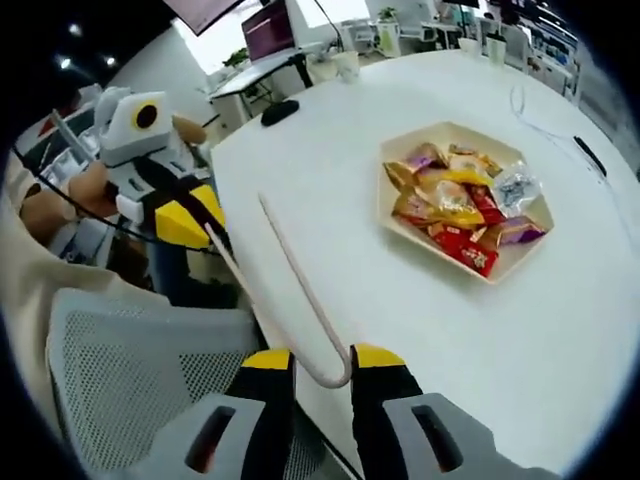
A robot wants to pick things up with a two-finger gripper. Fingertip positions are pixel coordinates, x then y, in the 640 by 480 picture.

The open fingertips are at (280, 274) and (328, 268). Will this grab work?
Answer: Yes

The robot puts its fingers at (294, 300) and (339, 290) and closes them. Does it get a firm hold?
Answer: Yes

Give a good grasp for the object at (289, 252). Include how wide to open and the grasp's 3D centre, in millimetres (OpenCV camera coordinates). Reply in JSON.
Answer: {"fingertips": [[292, 280], [312, 263]], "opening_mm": 26, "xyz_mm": [-20, 23, 202]}

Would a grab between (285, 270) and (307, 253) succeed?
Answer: No

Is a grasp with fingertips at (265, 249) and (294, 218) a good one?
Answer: Yes

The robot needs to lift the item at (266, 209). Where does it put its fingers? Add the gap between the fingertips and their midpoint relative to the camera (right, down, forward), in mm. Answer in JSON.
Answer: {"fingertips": [[267, 233], [286, 219]], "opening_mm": 29, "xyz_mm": [-56, -26, 253]}

